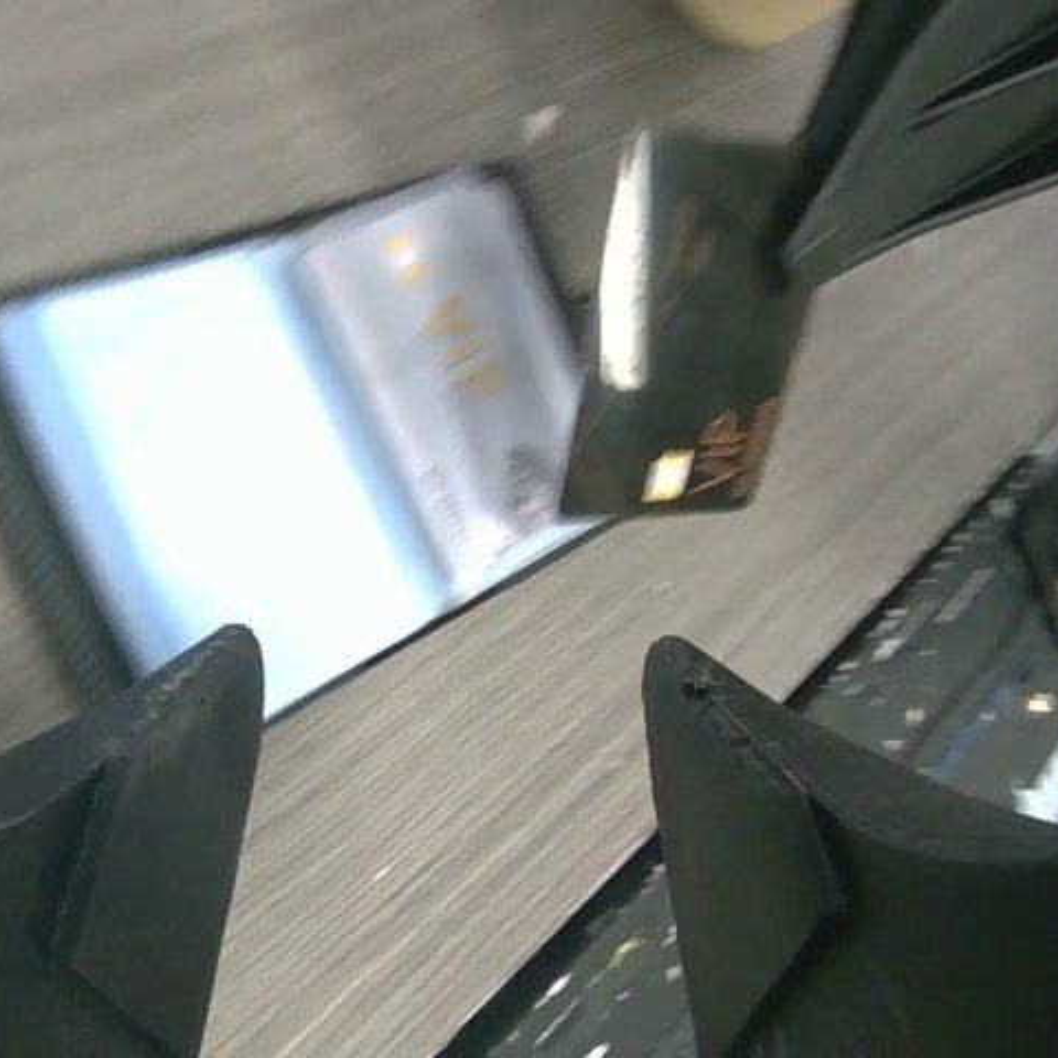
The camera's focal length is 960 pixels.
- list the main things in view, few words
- black gripper jaws, dark card, bright rectangular panel, wood-grain surface
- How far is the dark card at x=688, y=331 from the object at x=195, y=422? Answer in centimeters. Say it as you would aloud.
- Ten centimetres.
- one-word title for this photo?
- Handover
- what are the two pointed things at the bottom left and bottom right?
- They're the black jaws of the gripper the camera is mounted on.
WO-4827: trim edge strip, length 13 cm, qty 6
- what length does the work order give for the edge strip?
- 13 cm
